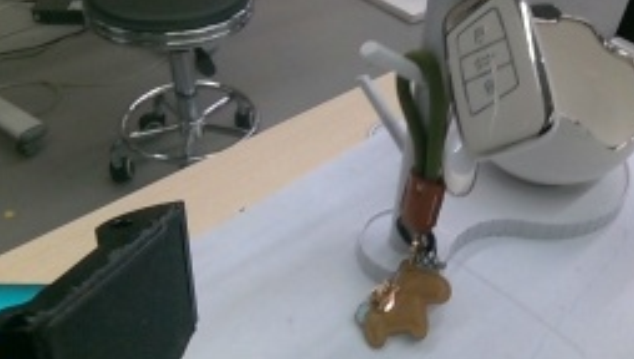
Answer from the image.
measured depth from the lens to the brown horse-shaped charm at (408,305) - 0.303 meters
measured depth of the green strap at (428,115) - 0.260 meters
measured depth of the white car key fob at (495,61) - 0.193 meters
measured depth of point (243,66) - 1.771 meters
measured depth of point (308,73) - 1.752 meters
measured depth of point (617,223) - 0.372 meters
